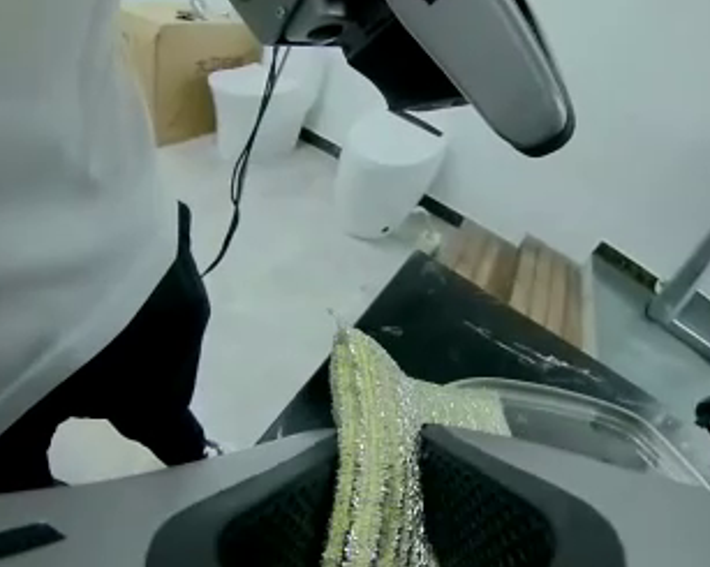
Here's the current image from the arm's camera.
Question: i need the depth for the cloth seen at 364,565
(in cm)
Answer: 7.4 cm

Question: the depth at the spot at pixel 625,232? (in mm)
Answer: 1454 mm

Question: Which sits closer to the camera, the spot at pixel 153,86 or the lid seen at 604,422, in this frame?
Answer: The lid seen at 604,422

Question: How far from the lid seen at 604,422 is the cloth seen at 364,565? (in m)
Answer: 0.164 m

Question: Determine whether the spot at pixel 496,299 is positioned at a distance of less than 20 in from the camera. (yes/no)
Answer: Yes

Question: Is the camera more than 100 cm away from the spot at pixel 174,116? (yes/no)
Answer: Yes

